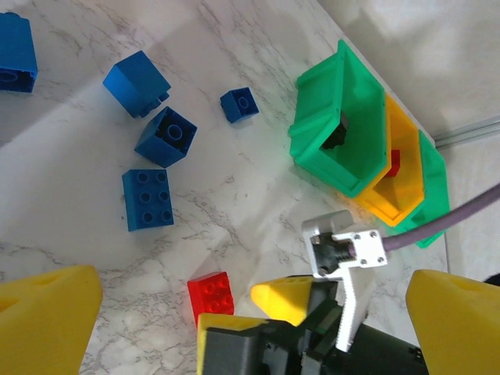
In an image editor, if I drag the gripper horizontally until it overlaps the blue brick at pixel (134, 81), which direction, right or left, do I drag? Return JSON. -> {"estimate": "left"}
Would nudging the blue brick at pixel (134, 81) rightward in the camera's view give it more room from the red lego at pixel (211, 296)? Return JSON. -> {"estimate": "no"}
